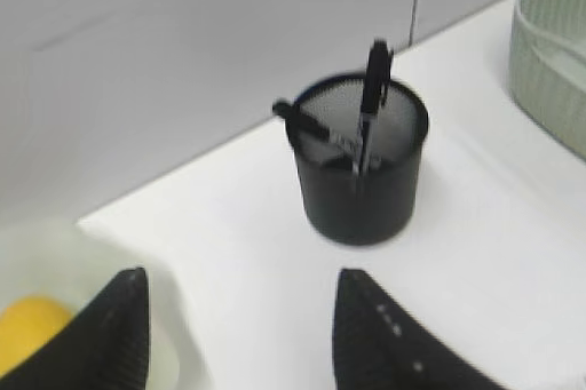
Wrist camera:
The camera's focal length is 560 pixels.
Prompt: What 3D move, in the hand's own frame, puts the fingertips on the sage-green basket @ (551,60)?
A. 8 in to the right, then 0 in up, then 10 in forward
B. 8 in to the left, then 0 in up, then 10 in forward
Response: A.

